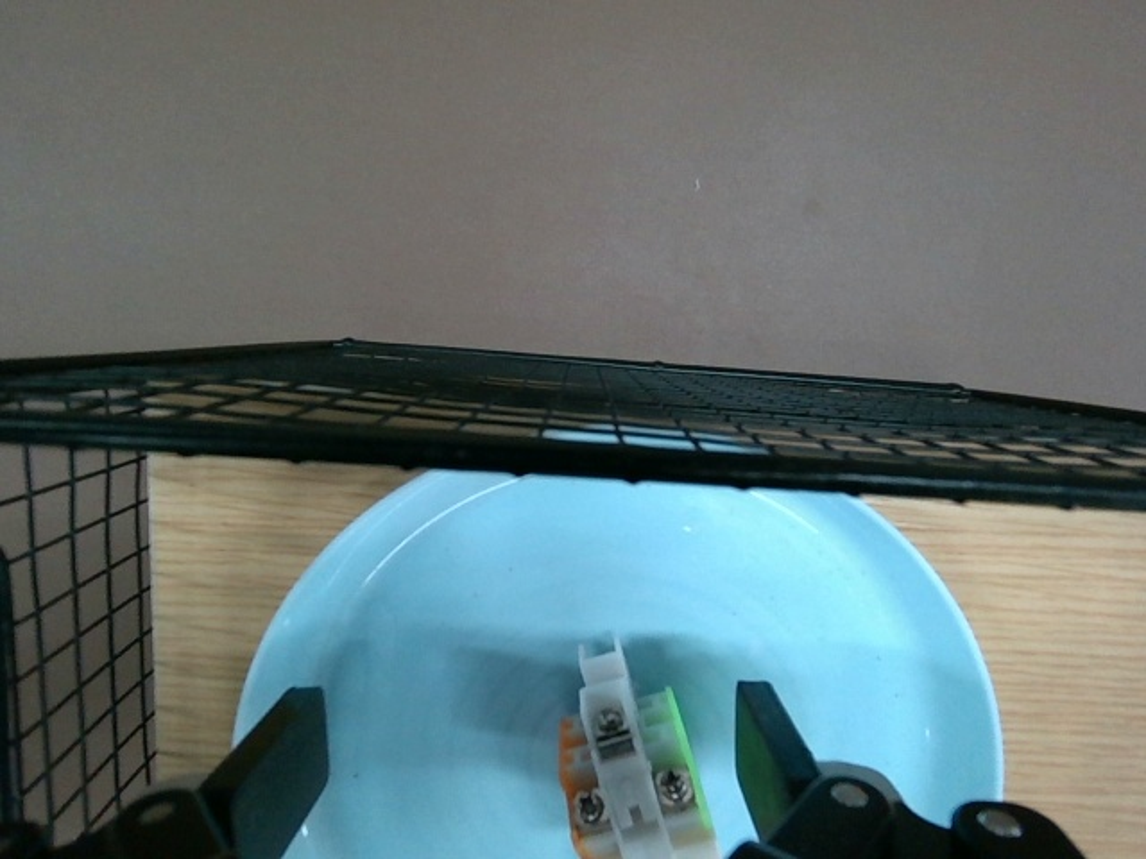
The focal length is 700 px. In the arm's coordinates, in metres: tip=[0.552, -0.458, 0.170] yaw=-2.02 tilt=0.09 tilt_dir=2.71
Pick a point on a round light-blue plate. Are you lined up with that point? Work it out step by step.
Round light-blue plate: pixel (439, 621)
Going straight down, the gripper lands at: (538, 664)
Error right in the picture ≈ -0.024 m
Error up in the picture ≈ 0.014 m
Picture right, in the arm's axes = (cos(yaw), sin(yaw)) = (cos(-2.02), sin(-2.02)) = (-0.434, -0.901)
Picture up, in the arm's axes = (-sin(yaw), cos(yaw)) = (0.901, -0.434)
Move = error right × picture right + error up × picture up = -0.024 × (-0.434, -0.901) + 0.014 × (0.901, -0.434) = (0.023, 0.016) m
New position = tip + move = (0.552, -0.458) + (0.023, 0.016) = (0.575, -0.442) m
Length of the move = √(0.023² + 0.016²) = 0.028 m
Lined up (within 0.02 m)? 0.028 ≥ 0.02, so no
